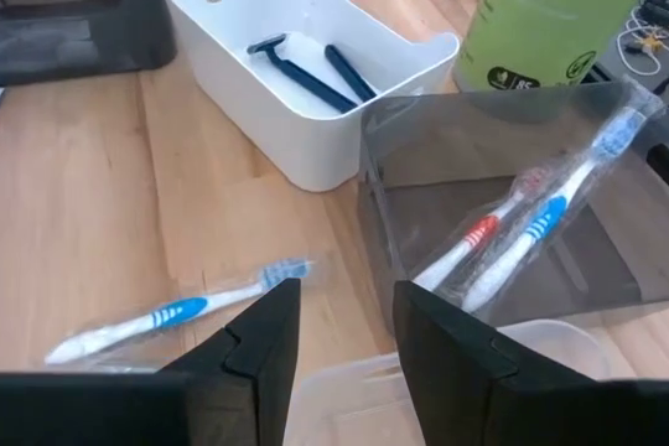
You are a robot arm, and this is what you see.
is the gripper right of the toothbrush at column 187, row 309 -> Yes
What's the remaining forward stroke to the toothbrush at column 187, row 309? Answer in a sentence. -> Along the tool axis, the toothbrush at column 187, row 309 sits beyond the tool tip by 11.0 cm.
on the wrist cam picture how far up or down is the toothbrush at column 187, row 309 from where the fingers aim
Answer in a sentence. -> The up/down offset of the toothbrush at column 187, row 309 from the tool axis, in the gripper frame, is 7.5 cm down.
